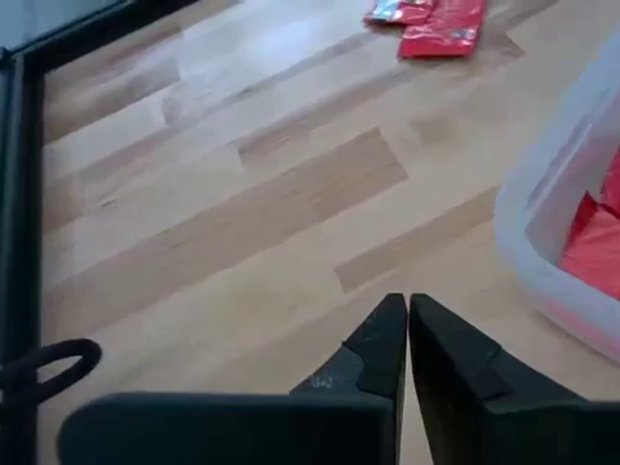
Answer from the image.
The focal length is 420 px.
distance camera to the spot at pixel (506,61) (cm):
24
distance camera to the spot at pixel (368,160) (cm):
24
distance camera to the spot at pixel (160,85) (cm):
34
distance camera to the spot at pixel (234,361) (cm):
20
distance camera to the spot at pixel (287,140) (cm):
27
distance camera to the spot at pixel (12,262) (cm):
26
